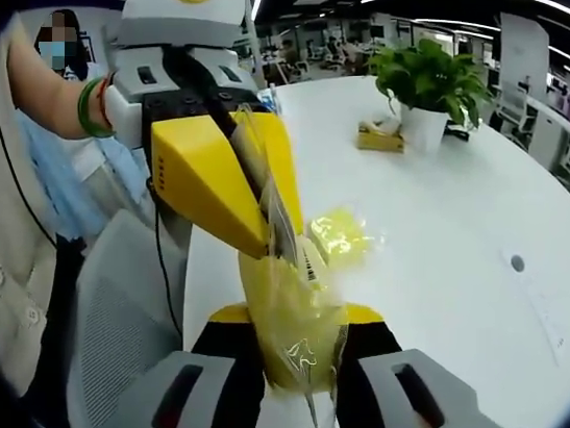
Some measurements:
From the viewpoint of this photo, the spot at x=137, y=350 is 21 centimetres away.
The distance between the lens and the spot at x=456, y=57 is 31 centimetres.
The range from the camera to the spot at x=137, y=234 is 32 centimetres.
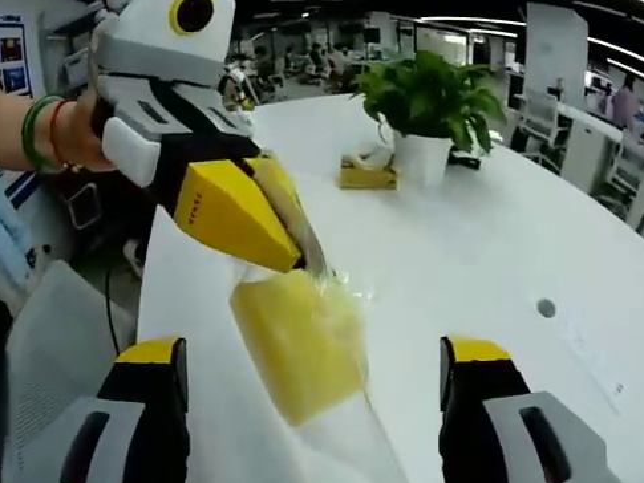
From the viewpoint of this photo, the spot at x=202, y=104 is 13 centimetres away.
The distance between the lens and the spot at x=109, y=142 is 9 centimetres.
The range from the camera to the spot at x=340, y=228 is 54 centimetres.
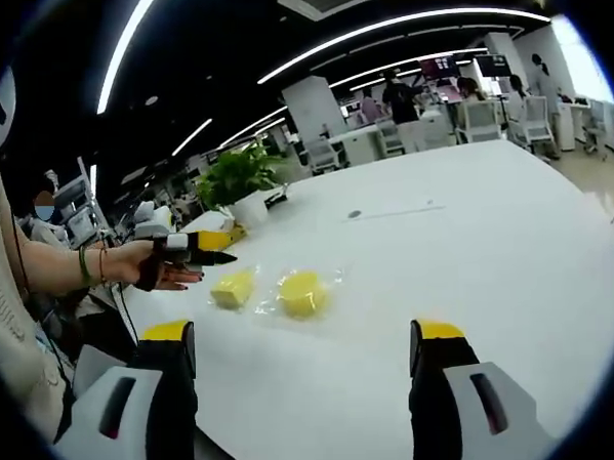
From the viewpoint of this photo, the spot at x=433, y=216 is 43 centimetres away.
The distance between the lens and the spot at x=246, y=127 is 505 centimetres.
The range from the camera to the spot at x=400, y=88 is 212 centimetres.
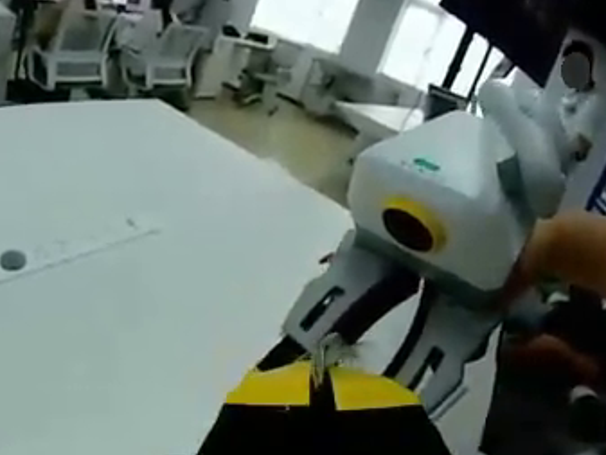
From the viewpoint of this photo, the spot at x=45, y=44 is 193 centimetres away.
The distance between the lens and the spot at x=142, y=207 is 63 centimetres.
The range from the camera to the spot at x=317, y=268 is 66 centimetres.
